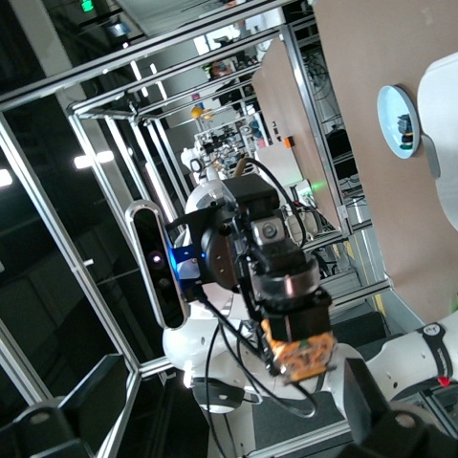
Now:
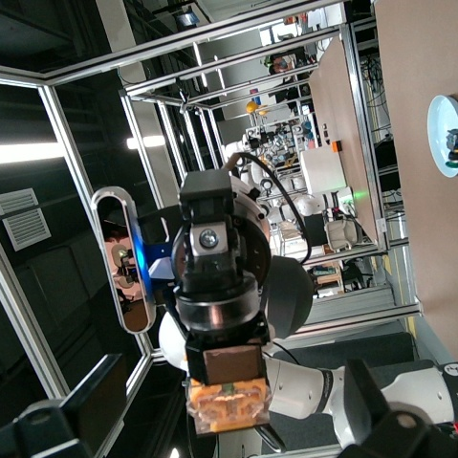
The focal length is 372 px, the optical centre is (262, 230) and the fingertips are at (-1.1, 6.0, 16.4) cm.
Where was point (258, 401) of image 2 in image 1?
[327, 350]
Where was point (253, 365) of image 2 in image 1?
[323, 322]
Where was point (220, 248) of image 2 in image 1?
[280, 236]
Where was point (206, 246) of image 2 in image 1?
[267, 236]
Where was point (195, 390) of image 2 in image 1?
[280, 349]
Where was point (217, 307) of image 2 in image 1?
[291, 280]
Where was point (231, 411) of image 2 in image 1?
[308, 362]
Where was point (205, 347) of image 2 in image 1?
[285, 313]
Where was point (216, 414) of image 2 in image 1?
[296, 366]
